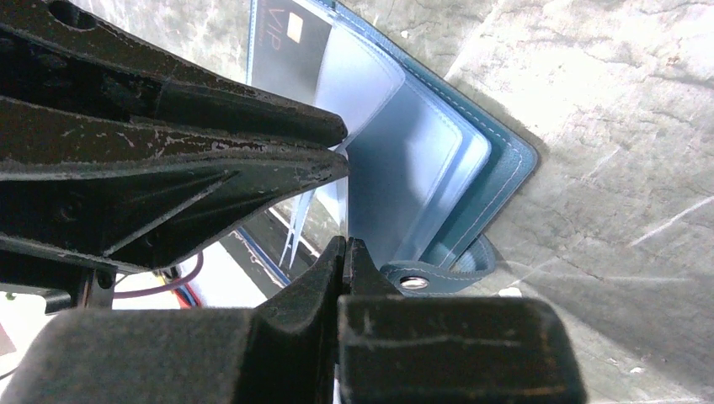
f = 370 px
When shrinking the frame from the right edge only, which survives the crop longest, the wallet at <442, 163> or the dark credit card at <290, 29>? The dark credit card
If this photo were rotated 180 degrees, which side of the wallet at <442, 163> would the dark credit card at <290, 29> be on: right or left? Right
If the image is revealed gradually from the bottom up, which of the dark credit card at <290, 29> or the wallet at <442, 163> appears first? The wallet
